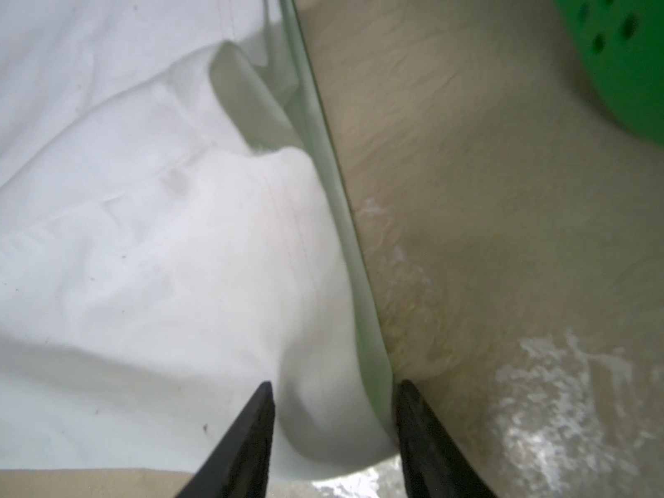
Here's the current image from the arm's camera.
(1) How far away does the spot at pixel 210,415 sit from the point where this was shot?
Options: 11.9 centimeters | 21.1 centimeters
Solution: 11.9 centimeters
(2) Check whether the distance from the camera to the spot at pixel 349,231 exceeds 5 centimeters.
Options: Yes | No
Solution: Yes
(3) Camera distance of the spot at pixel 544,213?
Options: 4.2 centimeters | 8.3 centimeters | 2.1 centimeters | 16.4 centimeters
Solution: 8.3 centimeters
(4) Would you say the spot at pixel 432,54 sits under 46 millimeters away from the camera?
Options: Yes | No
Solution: No
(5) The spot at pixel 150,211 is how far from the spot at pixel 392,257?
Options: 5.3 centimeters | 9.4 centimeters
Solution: 9.4 centimeters
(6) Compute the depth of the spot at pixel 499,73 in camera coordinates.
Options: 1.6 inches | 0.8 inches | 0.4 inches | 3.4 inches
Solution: 3.4 inches
